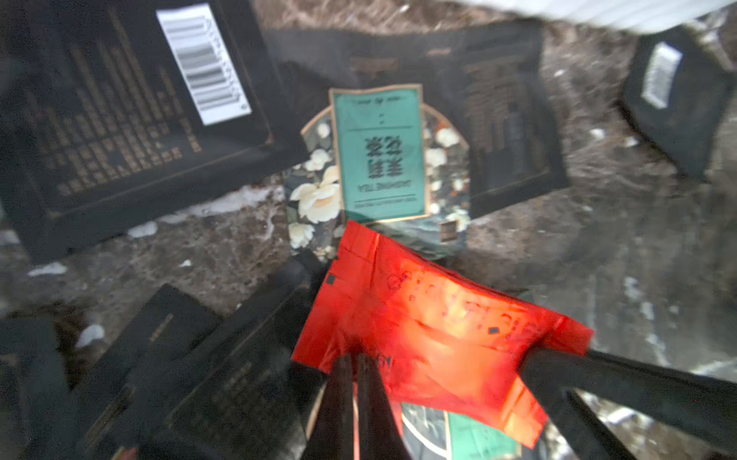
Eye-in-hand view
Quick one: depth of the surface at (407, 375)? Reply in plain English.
The surface at (407, 375) sits about 9.4 cm away.
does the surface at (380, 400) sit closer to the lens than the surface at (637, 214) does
yes
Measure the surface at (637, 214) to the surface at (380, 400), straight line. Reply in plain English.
Best guess: 18.9 cm.
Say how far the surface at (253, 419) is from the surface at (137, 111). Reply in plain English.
Approximately 10.2 cm.
